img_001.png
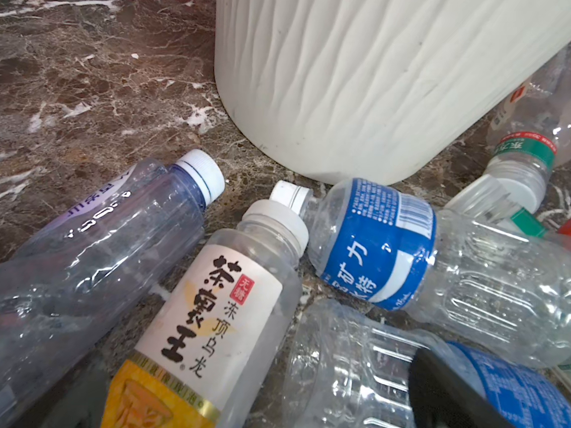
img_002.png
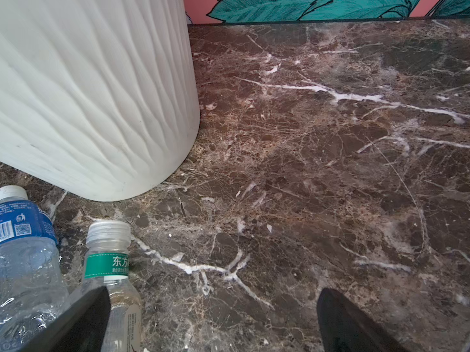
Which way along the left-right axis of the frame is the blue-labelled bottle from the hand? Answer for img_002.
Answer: left
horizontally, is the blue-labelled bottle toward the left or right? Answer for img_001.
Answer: right
